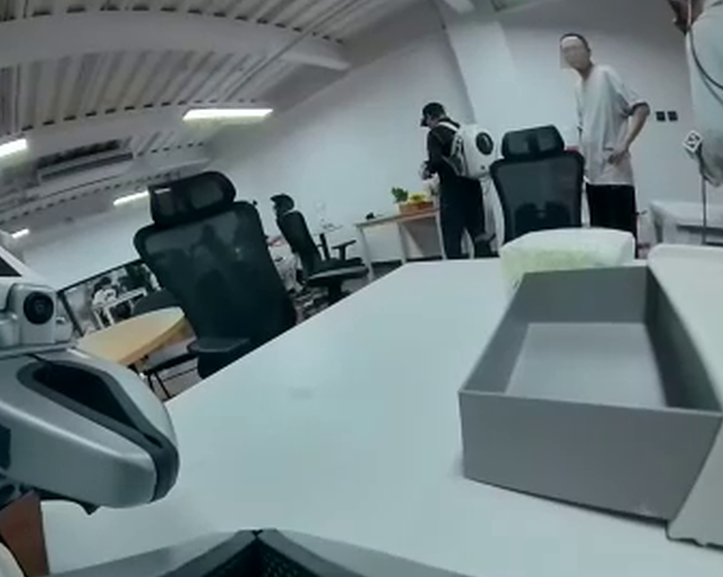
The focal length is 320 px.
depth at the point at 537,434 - 6 in
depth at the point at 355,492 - 7 in
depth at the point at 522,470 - 6 in
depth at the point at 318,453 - 9 in
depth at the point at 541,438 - 6 in
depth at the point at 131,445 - 3 in
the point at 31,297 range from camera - 5 in
